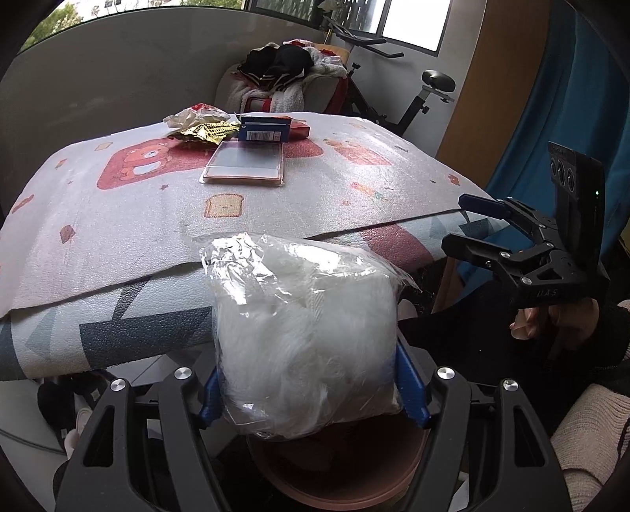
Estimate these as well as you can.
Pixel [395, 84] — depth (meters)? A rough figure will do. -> 1.25 meters
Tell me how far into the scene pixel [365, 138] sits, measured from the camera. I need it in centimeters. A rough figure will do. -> 51 centimeters
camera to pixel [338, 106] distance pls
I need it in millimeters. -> 1137 millimeters
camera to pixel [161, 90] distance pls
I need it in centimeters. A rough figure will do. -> 78 centimeters
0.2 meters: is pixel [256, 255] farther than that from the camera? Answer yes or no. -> No
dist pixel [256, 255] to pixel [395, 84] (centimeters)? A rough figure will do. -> 175 centimeters
